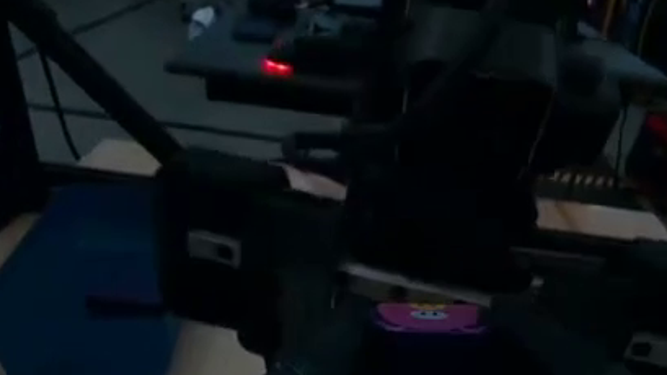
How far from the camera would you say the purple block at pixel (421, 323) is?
Roughly 93 millimetres from the viewpoint.
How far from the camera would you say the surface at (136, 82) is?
Roughly 3059 millimetres from the viewpoint.
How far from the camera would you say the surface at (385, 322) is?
Roughly 94 millimetres from the viewpoint.
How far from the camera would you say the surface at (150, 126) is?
Roughly 520 millimetres from the viewpoint.
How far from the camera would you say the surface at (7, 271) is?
Roughly 394 millimetres from the viewpoint.
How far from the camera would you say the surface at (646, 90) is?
Roughly 788 millimetres from the viewpoint.
